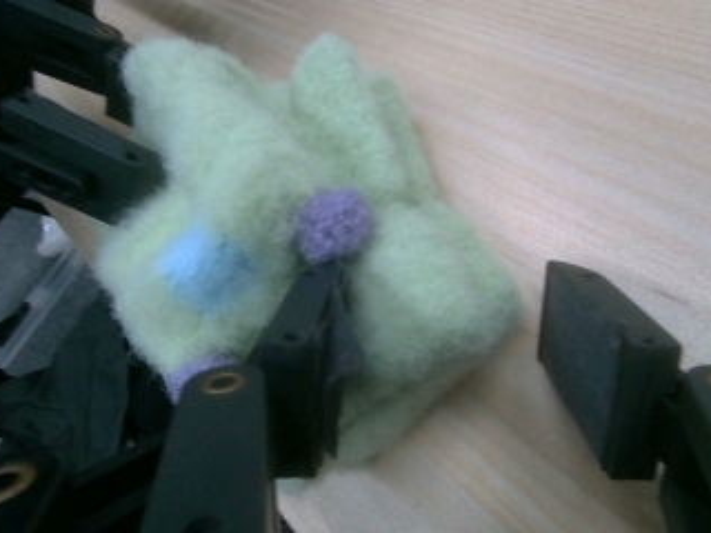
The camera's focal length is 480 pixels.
Next: point (674, 436) or point (547, 292), which is closer to the camera? Point (674, 436).
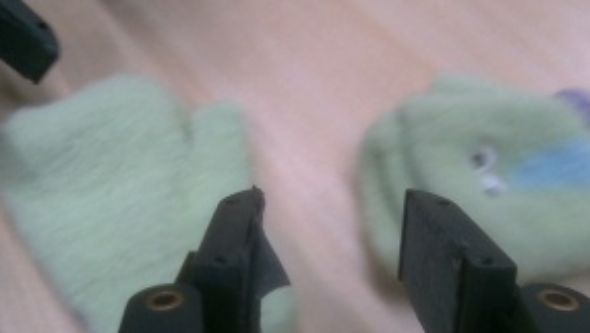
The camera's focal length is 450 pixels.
Next: point (357, 243) or point (305, 46), which is closer to the camera? Point (357, 243).
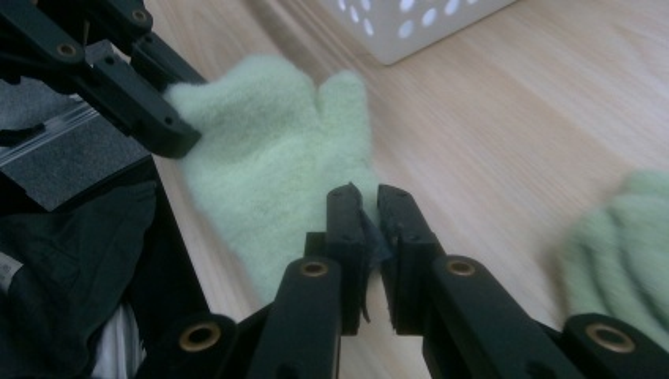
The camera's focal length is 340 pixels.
Next: point (245, 123) or point (343, 253), which is closer to the camera? Point (343, 253).
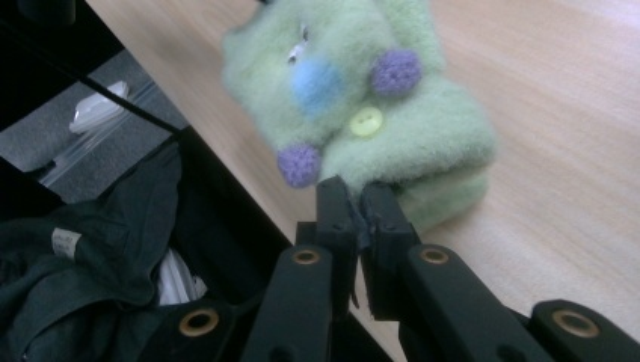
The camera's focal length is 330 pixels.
Next: point (476, 94) or point (36, 300), which is closer to the camera? Point (476, 94).
